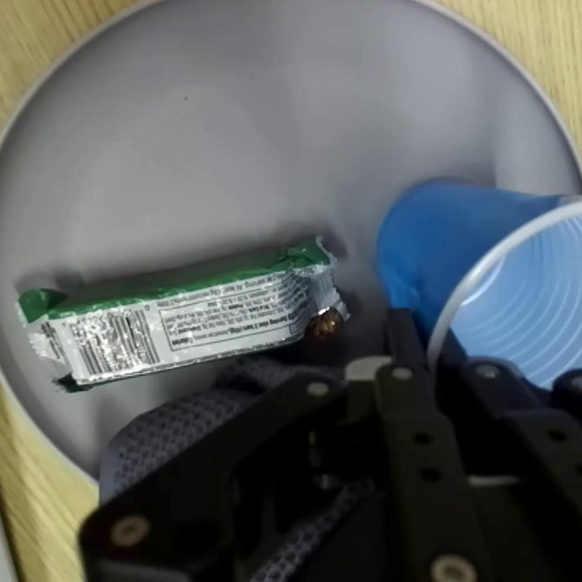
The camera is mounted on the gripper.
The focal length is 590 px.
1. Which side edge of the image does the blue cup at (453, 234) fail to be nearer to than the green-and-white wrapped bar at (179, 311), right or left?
left
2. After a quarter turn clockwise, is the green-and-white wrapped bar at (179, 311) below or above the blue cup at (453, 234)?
above
